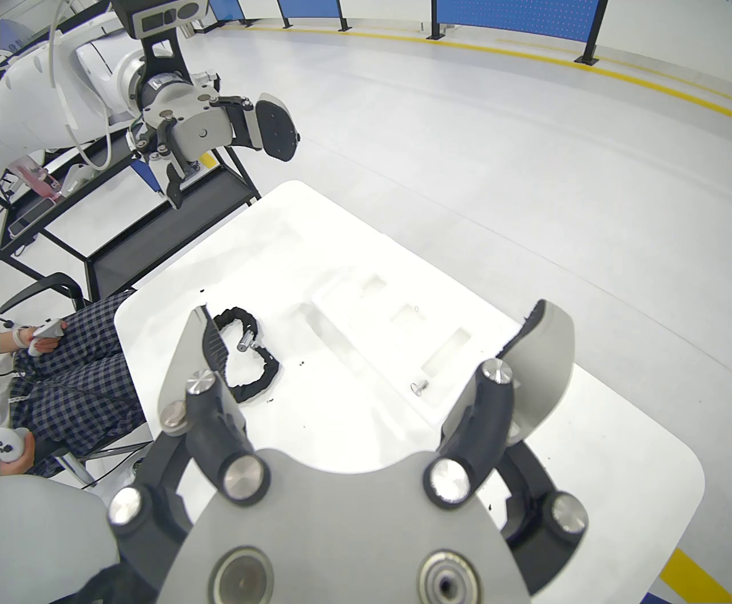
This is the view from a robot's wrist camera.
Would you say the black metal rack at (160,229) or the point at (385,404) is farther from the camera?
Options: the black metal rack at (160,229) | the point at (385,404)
the black metal rack at (160,229)
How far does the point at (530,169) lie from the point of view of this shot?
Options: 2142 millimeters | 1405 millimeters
1405 millimeters
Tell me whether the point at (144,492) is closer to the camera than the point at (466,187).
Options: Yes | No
Yes
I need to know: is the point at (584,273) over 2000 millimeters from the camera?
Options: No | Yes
No
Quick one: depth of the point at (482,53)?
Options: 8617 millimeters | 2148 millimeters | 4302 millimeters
2148 millimeters
